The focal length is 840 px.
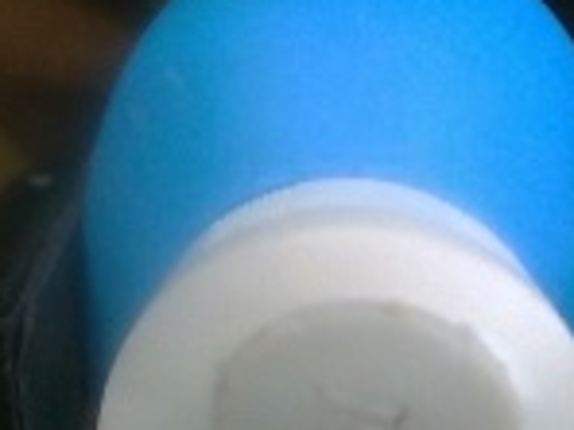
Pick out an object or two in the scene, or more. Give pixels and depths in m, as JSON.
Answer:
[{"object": "blue bottle", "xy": [354, 137], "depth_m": 0.073}, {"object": "white cap", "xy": [354, 428], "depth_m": 0.059}]

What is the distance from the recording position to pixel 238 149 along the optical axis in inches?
2.94

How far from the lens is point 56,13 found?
0.16 m

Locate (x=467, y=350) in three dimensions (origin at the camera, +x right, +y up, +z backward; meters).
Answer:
(0.012, -0.009, -0.058)

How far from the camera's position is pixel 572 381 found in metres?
0.06

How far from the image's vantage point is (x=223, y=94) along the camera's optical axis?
7.8cm

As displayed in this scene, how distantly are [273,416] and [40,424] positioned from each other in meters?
0.03

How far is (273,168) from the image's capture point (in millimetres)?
73

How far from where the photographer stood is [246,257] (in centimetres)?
6.1

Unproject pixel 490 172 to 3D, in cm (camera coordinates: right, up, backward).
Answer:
(1.8, 0.4, -7.5)

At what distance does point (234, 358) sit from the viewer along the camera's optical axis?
0.06 meters

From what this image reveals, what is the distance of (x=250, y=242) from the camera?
0.06 metres
